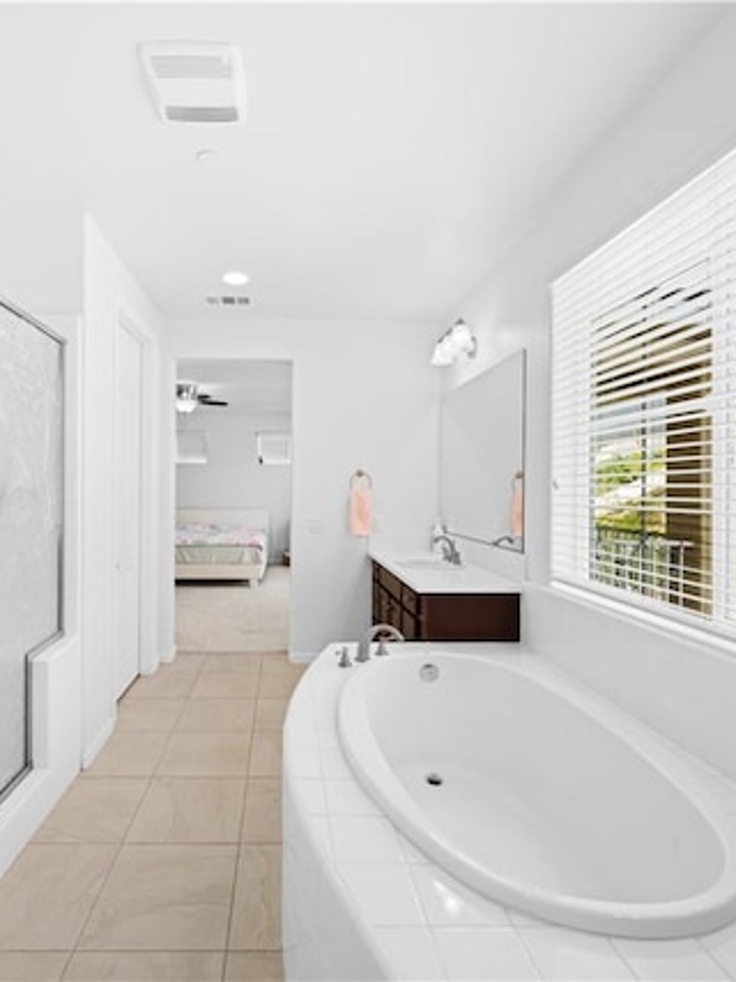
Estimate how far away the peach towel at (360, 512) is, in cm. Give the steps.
Opposite edges: (360, 488), (360, 536)
True span ≈ 33.3 cm
Apparent span = 536 − 488 = 48 px
Focal length ≈ 600 px
Distance from the camera = focal length × true span ÷ apparent span = 600 × 33.3 ÷ 48 = 416.2 cm
